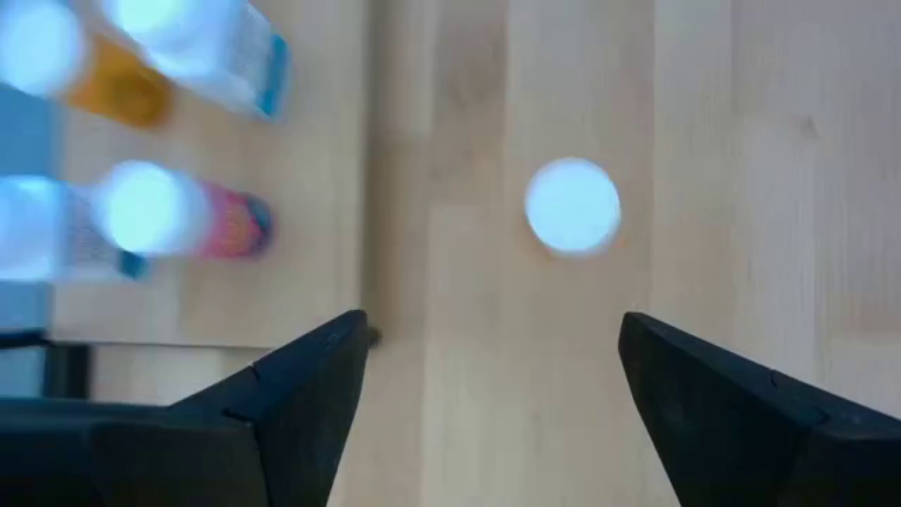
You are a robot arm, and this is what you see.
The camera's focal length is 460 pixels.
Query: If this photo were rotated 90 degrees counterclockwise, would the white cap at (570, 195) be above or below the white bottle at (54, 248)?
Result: Above
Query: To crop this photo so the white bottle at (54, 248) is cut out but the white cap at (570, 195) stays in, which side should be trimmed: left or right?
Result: Left
